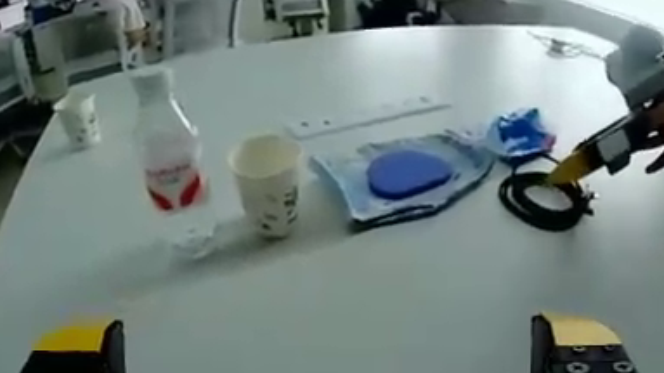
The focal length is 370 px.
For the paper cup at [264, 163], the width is 5.2 cm.
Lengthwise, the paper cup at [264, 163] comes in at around 9.5 cm.
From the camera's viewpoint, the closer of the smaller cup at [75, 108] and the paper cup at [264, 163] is the paper cup.
